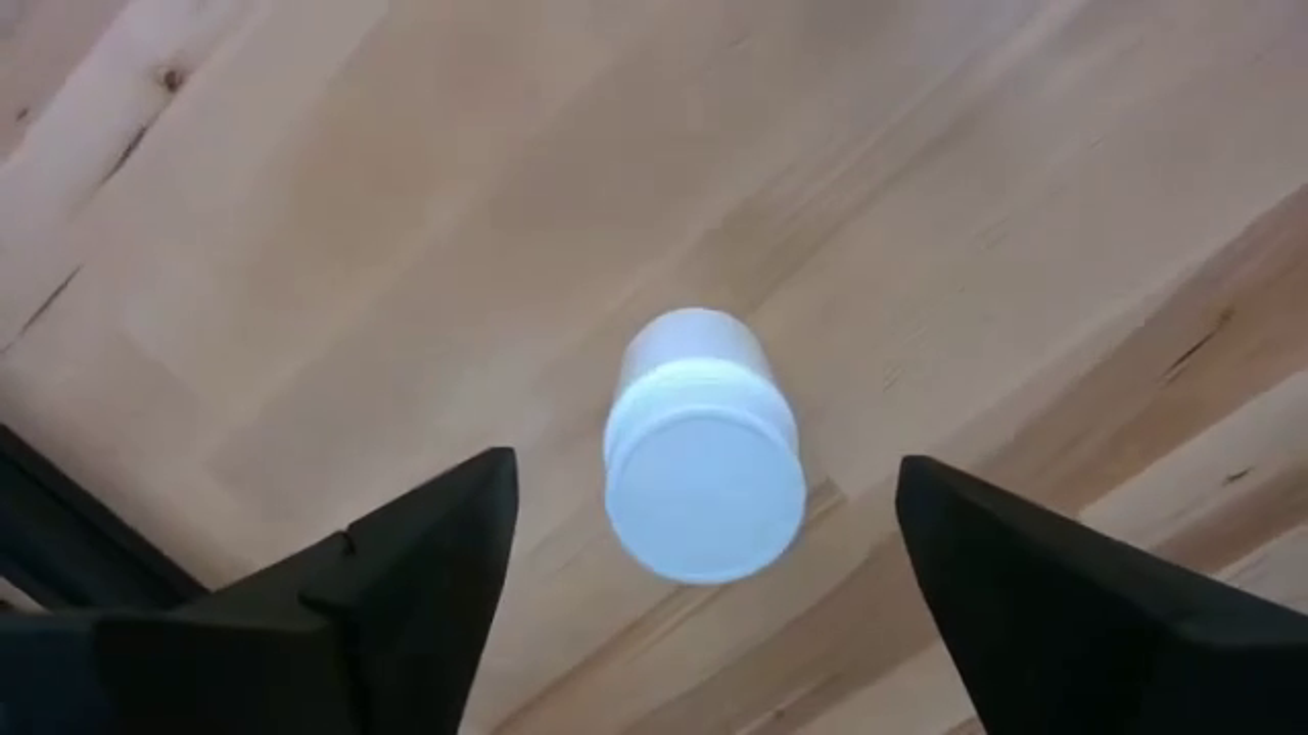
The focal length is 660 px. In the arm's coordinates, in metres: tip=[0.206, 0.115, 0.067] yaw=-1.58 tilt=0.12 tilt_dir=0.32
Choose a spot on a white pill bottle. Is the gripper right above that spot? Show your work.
White pill bottle: at (702, 450)
Spot straight below the gripper: (718, 473)
Offset right in the picture ≈ -0.003 m
Offset up in the picture ≈ 0.005 m
Picture right, in the arm's axes = (cos(yaw), sin(yaw)) = (cos(-1.58), sin(-1.58)) = (-0.009, -1.000)
Picture up, in the arm's axes = (-sin(yaw), cos(yaw)) = (1.000, -0.009)
Move = offset right × picture right + offset up × picture up = -0.003 × (-0.009, -1.000) + 0.005 × (1.000, -0.009) = (0.005, 0.003) m
Goal = tip + move = (0.206, 0.115) + (0.005, 0.003) = (0.211, 0.118) m
Length of the move = √(0.005² + 0.003²) = 0.006 m
Lined up (within 0.02 m)? 0.006 < 0.02, so yes
